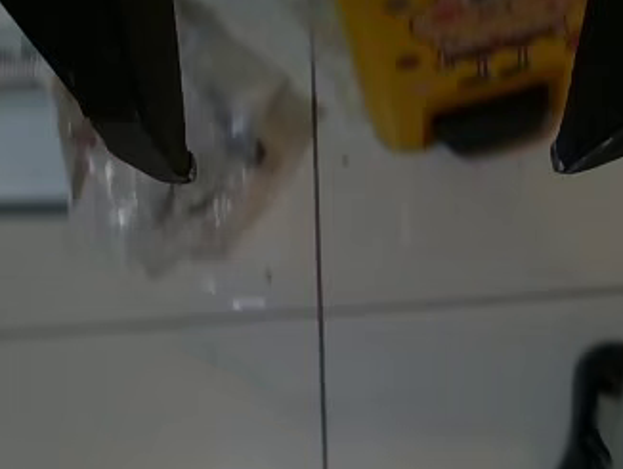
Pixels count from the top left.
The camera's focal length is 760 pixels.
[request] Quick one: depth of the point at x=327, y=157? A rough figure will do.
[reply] ~68 centimetres
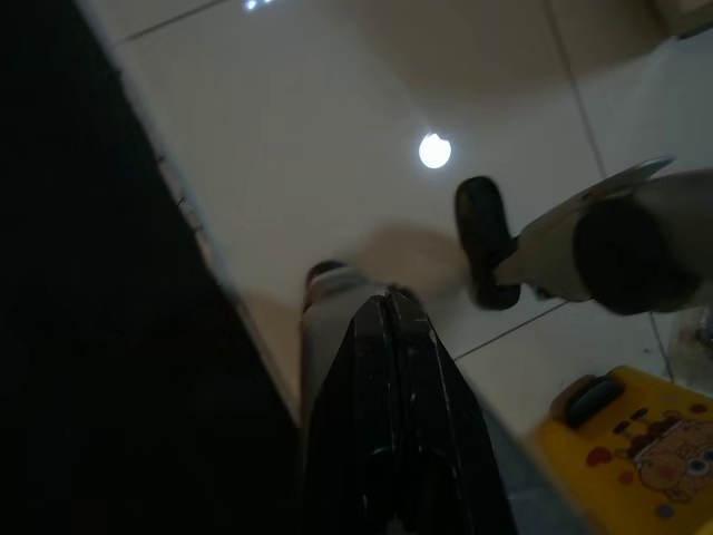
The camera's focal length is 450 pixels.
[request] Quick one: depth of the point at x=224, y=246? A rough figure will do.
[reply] ~57 centimetres
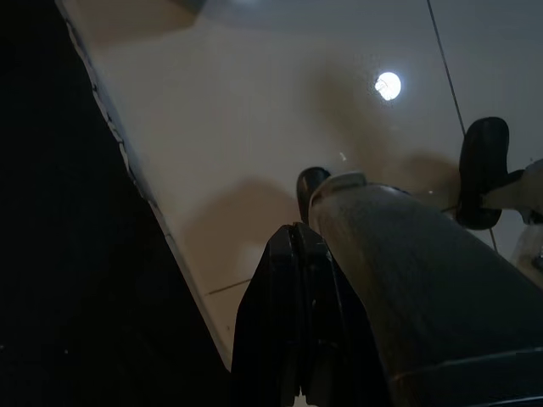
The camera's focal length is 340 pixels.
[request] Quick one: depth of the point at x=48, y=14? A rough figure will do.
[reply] ~53 centimetres
